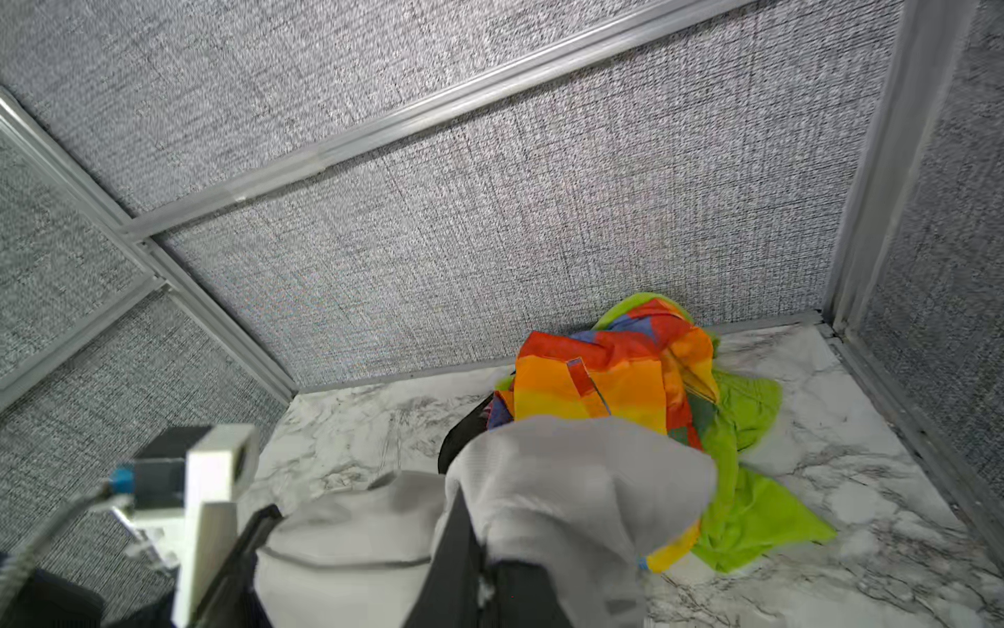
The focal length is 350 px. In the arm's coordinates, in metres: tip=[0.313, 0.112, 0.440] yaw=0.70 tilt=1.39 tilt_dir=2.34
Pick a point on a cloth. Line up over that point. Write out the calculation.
Cloth: at (542, 508)
Going straight down, the gripper lands: below the image
Offset right in the image ≈ 0.018 m
Offset up in the image ≈ -0.010 m (measured in the arm's xy plane; from this camera angle, the point appears above the landing spot)
Image right, in the arm's axes = (cos(yaw), sin(yaw)) = (cos(0.70), sin(0.70)) = (0.765, 0.644)
Image up, in the arm's axes = (-sin(yaw), cos(yaw)) = (-0.644, 0.765)
Move = offset right · image right + offset up · image up = 0.018 · (0.765, 0.644) + (-0.010) · (-0.644, 0.765) = (0.020, 0.004) m
New position = tip + move = (0.313, 0.112) + (0.020, 0.004) = (0.333, 0.116) m
Length of the move = √(0.020² + 0.004²) = 0.02040 m
Already lined up (within 0.02 m)? 0.02040 ≥ 0.02, so no
